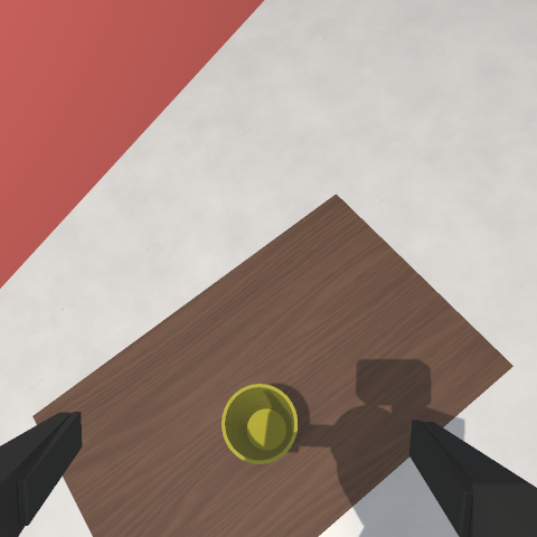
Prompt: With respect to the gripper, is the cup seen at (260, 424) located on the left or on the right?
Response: right

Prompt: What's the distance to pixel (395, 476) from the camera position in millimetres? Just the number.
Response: 444

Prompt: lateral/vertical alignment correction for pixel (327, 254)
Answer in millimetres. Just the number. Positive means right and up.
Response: +91, +4

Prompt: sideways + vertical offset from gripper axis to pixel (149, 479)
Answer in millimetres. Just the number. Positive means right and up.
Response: -102, -212

